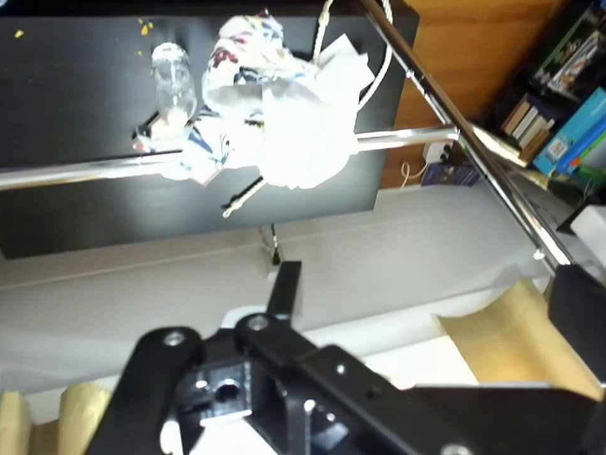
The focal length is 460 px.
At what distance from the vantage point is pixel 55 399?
114.2 cm

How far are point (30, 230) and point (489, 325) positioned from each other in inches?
47.86

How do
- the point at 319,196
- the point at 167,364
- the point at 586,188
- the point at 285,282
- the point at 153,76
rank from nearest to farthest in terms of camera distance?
the point at 167,364 → the point at 285,282 → the point at 153,76 → the point at 319,196 → the point at 586,188

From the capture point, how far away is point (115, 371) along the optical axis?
1227mm

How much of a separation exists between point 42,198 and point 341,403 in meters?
1.077

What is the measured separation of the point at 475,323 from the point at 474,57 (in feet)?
2.951

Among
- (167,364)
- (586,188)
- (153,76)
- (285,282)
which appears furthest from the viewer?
(586,188)

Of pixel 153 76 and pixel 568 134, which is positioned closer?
pixel 153 76

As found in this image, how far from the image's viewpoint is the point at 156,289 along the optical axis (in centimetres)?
140.1

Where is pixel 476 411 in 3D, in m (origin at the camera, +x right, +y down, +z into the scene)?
(0.033, 0.035, 0.086)

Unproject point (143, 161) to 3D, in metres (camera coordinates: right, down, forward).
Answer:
(-0.153, -0.064, 0.463)

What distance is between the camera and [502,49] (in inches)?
61.30

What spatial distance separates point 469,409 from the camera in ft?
0.284

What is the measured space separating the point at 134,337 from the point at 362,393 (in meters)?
1.323

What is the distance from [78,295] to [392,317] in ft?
2.963

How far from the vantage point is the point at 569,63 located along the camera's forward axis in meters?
1.502

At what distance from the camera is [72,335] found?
4.207 feet

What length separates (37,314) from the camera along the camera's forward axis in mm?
1317

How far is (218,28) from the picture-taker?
0.830 metres

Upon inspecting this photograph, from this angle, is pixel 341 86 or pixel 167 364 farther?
pixel 341 86

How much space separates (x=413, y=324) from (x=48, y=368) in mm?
976

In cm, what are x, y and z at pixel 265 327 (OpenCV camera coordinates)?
(-0.9, 2.5, 11.6)

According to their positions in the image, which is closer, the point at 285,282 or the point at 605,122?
the point at 285,282
